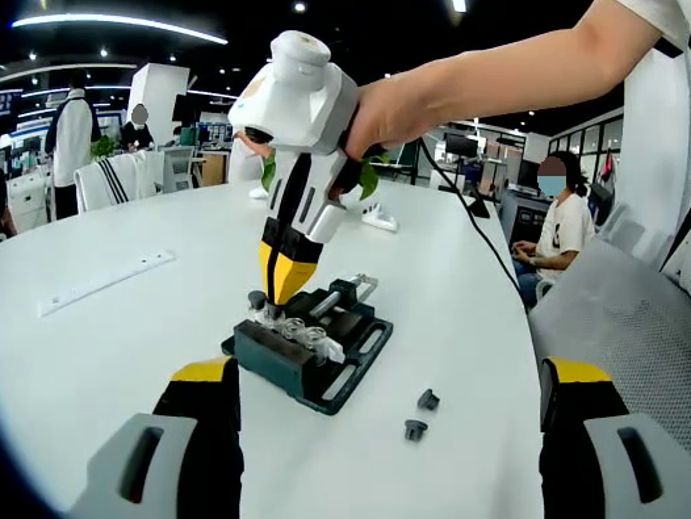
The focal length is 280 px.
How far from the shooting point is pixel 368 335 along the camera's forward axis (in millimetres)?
310

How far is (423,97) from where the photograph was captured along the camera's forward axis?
169 millimetres

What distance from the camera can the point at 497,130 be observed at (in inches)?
175.79

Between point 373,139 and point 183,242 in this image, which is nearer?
point 373,139

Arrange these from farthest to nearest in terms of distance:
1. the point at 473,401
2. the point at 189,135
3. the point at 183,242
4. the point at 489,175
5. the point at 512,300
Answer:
1. the point at 489,175
2. the point at 189,135
3. the point at 183,242
4. the point at 512,300
5. the point at 473,401

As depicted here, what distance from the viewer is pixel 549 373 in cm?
7.4

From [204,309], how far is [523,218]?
259.9 centimetres

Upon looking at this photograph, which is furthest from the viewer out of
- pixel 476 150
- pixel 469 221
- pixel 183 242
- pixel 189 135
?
pixel 476 150

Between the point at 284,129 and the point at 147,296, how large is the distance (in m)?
0.322

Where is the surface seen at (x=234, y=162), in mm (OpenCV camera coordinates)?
(-632, -524, 1389)

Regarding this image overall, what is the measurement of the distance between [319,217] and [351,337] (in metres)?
0.143

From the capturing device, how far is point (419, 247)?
0.624m

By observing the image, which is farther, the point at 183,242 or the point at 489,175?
the point at 489,175

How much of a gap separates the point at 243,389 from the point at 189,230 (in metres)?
0.484

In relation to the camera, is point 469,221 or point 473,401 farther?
point 469,221

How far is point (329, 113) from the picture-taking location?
0.532 ft

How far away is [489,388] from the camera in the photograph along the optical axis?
0.235 meters

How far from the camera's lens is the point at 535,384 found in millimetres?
231

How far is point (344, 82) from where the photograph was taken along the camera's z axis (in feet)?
0.531

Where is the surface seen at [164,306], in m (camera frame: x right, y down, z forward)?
(-0.243, 0.065, 0.308)

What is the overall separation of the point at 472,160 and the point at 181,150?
13.670 ft

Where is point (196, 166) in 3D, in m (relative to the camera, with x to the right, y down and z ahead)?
(-1.818, -1.064, 2.835)

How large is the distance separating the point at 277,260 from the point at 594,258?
38.8cm
